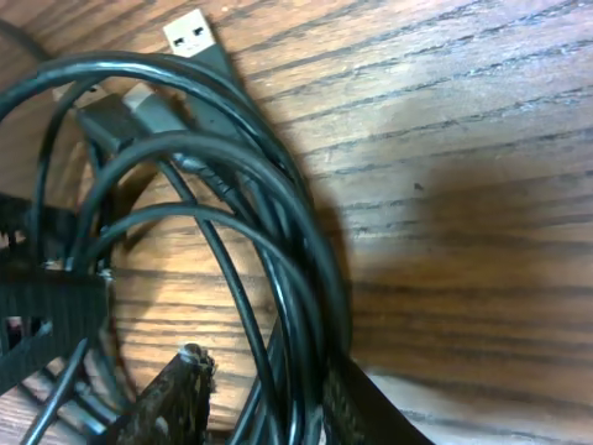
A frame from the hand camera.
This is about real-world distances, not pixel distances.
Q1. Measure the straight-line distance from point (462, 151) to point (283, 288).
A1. 2.0 inches.

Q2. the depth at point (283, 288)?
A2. 3.9 inches.

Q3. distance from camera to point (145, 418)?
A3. 2.4 inches.

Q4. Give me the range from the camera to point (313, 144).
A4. 4.0 inches.

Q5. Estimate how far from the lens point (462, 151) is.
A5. 3.6 inches.

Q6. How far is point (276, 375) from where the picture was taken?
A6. 4.2 inches.

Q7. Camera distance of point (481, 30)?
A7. 3.4 inches.

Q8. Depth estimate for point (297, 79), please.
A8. 4.0 inches.

